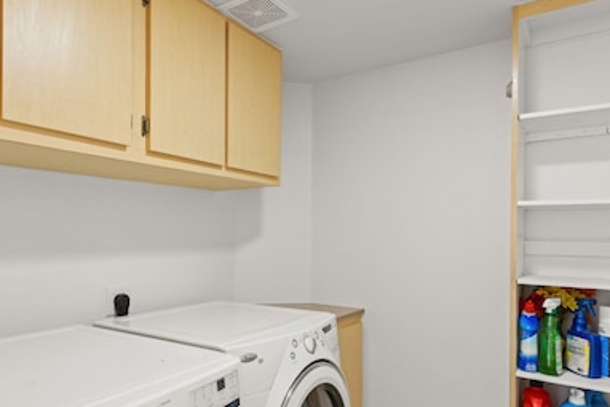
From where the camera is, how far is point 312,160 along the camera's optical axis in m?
2.77

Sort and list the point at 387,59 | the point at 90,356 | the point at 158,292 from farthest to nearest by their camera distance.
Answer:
the point at 387,59 → the point at 158,292 → the point at 90,356

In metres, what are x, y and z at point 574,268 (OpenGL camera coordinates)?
(1.12, -0.28, -1.98)

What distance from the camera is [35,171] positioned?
61.4 inches

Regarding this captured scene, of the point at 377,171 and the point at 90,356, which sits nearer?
the point at 90,356

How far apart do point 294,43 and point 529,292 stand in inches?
61.3

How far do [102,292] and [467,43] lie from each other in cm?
203

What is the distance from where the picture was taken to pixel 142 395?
0.88m

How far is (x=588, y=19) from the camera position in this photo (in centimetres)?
200

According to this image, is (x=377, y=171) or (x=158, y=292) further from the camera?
(x=377, y=171)

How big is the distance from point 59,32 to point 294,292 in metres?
1.88

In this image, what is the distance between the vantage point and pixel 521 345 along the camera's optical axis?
6.04 feet

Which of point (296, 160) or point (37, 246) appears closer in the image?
point (37, 246)

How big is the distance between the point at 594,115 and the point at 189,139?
1565mm

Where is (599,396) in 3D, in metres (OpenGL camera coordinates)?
(1.18, -0.79, -1.87)

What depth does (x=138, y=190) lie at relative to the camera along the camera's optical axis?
1.96 metres

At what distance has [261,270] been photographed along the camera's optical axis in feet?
8.52

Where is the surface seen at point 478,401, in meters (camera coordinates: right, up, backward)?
(0.83, -0.97, -2.18)

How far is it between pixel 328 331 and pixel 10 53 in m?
1.39

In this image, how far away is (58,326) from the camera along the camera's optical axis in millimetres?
1582

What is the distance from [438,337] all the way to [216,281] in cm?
119

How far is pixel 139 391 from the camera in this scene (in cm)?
89

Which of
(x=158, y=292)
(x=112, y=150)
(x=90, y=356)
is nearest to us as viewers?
(x=90, y=356)
